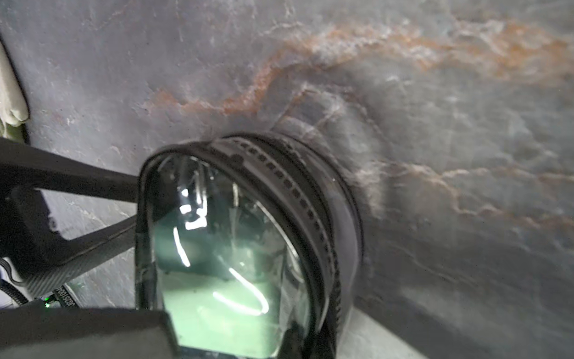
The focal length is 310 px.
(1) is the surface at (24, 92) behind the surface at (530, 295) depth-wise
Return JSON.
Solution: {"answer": true}
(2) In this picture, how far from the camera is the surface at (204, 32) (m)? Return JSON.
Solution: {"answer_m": 0.121}
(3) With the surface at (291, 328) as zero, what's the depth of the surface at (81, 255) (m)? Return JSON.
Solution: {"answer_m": 0.038}
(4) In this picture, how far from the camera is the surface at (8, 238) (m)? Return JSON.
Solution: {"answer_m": 0.116}
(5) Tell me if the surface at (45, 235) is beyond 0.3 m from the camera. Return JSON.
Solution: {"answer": false}
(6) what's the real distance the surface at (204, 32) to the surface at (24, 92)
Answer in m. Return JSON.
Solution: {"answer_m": 0.254}
